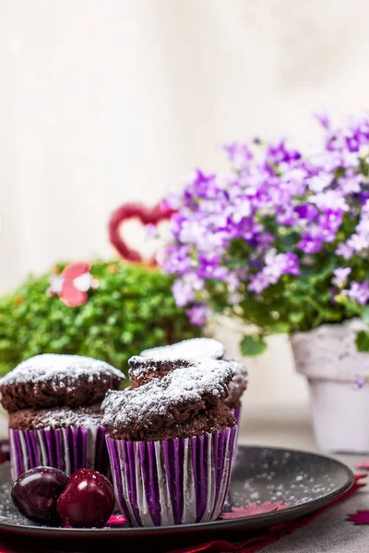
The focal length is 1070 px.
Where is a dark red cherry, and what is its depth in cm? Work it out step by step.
Pixel: (86, 500)
Opposite edges: (73, 527), (99, 473)
Size in the image = √((99 − 73)² + (527 − 473)²) = 60 px
Physical size ≈ 2.7 cm
Distance = focal length × physical size ÷ size in the image = 1070 × 2.7 ÷ 60 = 48.1 cm
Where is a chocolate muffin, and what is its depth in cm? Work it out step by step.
Pixel: (172, 445)
Opposite edges: (155, 524), (190, 364)
Size in the image = √((190 − 155)² + (524 − 364)²) = 164 px
Physical size ≈ 7.5 cm
Distance = focal length × physical size ÷ size in the image = 1070 × 7.5 ÷ 164 = 48.9 cm
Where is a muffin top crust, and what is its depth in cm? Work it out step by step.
Pixel: (172, 405)
Opposite edges: (101, 423), (228, 389)
Size in the image = √((228 − 101)² + (423 − 389)²) = 131 px
Physical size ≈ 6.0 cm
Distance = focal length × physical size ÷ size in the image = 1070 × 6.0 ÷ 131 = 49.0 cm
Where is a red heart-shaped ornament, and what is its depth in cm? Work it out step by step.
Pixel: (143, 218)
Opposite edges: (116, 249), (158, 205)
Size in the image = √((158 − 116)² + (249 − 205)²) = 61 px
Physical size ≈ 4.8 cm
Distance = focal length × physical size ÷ size in the image = 1070 × 4.8 ÷ 61 = 84.2 cm
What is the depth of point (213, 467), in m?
0.492
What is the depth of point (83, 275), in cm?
75.2
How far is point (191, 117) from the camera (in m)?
1.109
